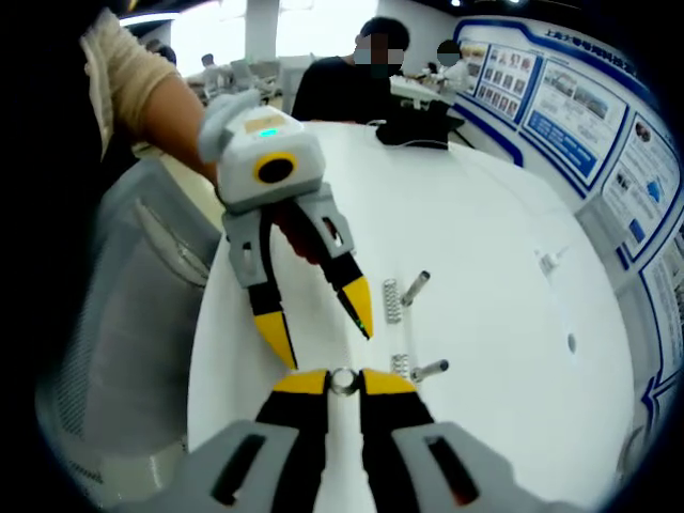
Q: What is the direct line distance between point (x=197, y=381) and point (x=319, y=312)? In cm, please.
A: ~15.9 cm
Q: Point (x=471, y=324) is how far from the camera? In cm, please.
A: ~25.0 cm
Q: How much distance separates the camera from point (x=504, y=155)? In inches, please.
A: ~79.6 in
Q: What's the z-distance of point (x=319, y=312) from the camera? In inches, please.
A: ~9.5 in
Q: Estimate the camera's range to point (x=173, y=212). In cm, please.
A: ~21.5 cm
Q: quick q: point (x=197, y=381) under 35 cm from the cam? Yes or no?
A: yes
